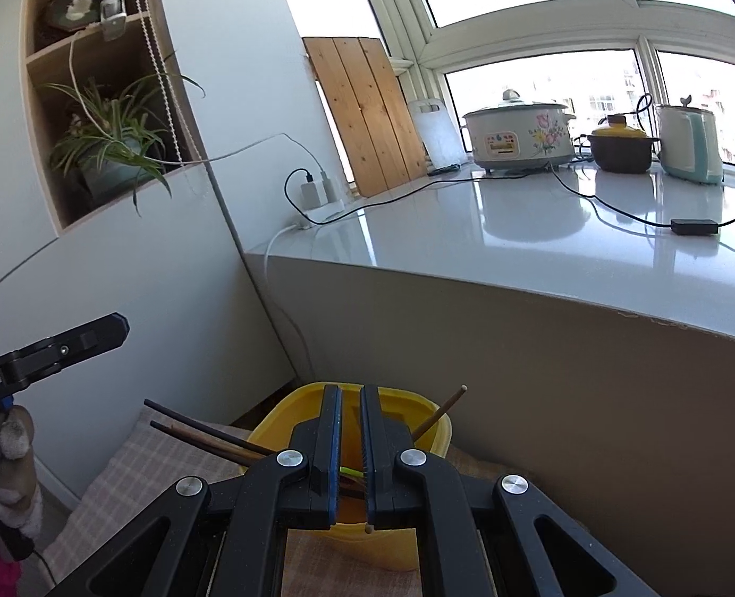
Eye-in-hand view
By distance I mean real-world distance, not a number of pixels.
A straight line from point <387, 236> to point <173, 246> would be 388 millimeters long.
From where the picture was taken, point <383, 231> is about 461 millimeters away.
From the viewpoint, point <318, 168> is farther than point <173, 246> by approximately 167 millimeters.
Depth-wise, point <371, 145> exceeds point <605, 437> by 546 millimeters.
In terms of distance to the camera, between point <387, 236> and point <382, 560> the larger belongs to point <387, 236>.
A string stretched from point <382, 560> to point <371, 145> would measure 810 millimeters.
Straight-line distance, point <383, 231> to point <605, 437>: 379 millimeters.
